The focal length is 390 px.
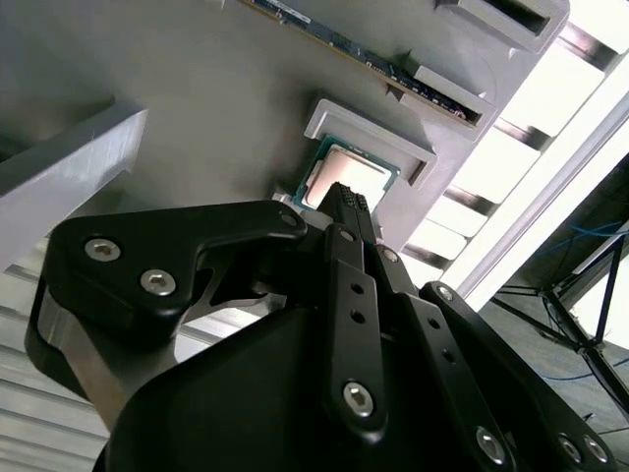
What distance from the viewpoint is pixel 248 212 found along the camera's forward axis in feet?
0.35

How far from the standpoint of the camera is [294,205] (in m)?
0.19

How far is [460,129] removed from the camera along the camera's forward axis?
0.496 feet

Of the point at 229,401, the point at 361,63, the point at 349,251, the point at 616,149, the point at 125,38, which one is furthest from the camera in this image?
the point at 616,149

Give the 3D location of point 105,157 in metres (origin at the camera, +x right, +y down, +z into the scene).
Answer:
(-0.084, -0.031, 0.156)

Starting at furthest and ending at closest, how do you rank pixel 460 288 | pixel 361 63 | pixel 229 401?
pixel 460 288 → pixel 361 63 → pixel 229 401

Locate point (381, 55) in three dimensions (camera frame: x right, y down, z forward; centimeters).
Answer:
(2.8, -7.3, 15.9)

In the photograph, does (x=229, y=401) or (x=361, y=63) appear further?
(x=361, y=63)

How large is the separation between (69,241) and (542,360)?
1770 millimetres

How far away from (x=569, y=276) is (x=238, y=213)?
1.25 meters

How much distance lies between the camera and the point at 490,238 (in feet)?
0.70

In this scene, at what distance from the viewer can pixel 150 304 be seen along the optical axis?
68mm

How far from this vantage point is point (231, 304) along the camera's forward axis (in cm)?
11.2

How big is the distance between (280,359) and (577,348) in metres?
1.14

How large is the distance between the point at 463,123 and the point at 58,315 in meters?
0.14

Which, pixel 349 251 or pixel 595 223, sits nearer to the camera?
pixel 349 251

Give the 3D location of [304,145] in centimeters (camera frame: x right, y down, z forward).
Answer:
(-0.4, -4.1, 18.0)

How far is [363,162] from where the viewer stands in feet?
0.56

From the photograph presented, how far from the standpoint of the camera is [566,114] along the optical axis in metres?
0.18

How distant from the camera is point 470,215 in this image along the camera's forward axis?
205 millimetres

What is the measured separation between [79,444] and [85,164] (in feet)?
1.01

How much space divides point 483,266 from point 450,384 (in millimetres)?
164
